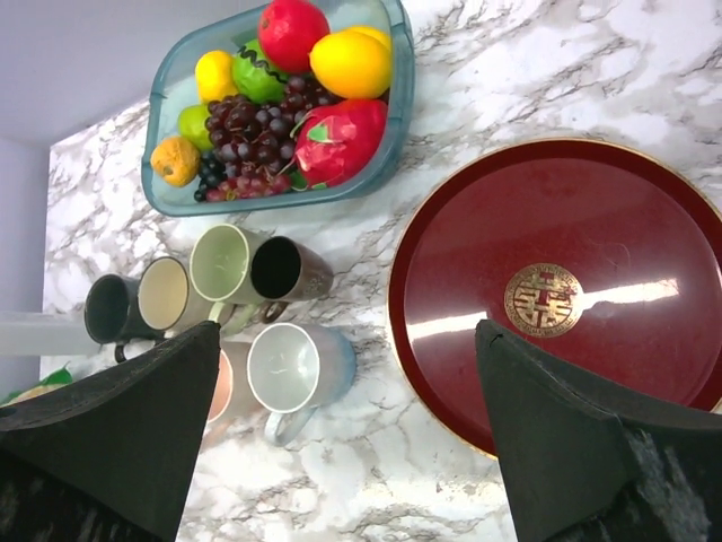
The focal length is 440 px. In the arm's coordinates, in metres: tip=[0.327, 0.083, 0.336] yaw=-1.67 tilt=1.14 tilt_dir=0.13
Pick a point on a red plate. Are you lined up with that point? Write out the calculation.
Red plate: at (572, 242)
Where the gripper would land if lowered vertically: (502, 354)
Gap right in the picture ≈ 0.072 m
Gap up in the picture ≈ 0.102 m
Picture right, in the arm's axes = (cos(yaw), sin(yaw)) = (cos(-1.67), sin(-1.67)) = (-0.099, -0.995)
Picture up, in the arm's axes = (-sin(yaw), cos(yaw)) = (0.995, -0.099)
Move = gap right · picture right + gap up · picture up = 0.072 · (-0.099, -0.995) + 0.102 · (0.995, -0.099) = (0.094, -0.082) m
New position = tip + move = (0.327, 0.083) + (0.094, -0.082) = (0.421, 0.001) m
Distance to move = √(0.094² + (-0.082)²) = 0.125 m
Lined up (within 0.02 m)? 0.125 ≥ 0.02, so no
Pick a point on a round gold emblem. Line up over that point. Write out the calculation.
Round gold emblem: at (543, 293)
Where the gripper would land if lowered vertically: (502, 354)
Gap right in the picture ≈ 0.043 m
Gap up in the picture ≈ 0.056 m
Picture right, in the arm's axes = (cos(yaw), sin(yaw)) = (cos(-1.67), sin(-1.67)) = (-0.099, -0.995)
Picture up, in the arm's axes = (-sin(yaw), cos(yaw)) = (0.995, -0.099)
Move = gap right · picture right + gap up · picture up = 0.043 · (-0.099, -0.995) + 0.056 · (0.995, -0.099) = (0.051, -0.048) m
New position = tip + move = (0.327, 0.083) + (0.051, -0.048) = (0.378, 0.035) m
Distance to move = √(0.051² + (-0.048)²) = 0.070 m
Lined up already (within 0.02 m)? 0.070 ≥ 0.02, so no
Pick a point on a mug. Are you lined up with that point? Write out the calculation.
Mug: at (301, 364)
Where the gripper would land if lowered vertically: (502, 354)
Gap right in the picture ≈ -0.231 m
Gap up in the picture ≈ -0.007 m
Picture right, in the arm's axes = (cos(yaw), sin(yaw)) = (cos(-1.67), sin(-1.67)) = (-0.099, -0.995)
Picture up, in the arm's axes = (-sin(yaw), cos(yaw)) = (0.995, -0.099)
Move = gap right · picture right + gap up · picture up = -0.231 · (-0.099, -0.995) + (-0.007) · (0.995, -0.099) = (0.016, 0.231) m
New position = tip + move = (0.327, 0.083) + (0.016, 0.231) = (0.343, 0.314) m
Distance to move = √(0.016² + 0.231²) = 0.232 m
Lined up (within 0.02 m)? 0.232 ≥ 0.02, so no
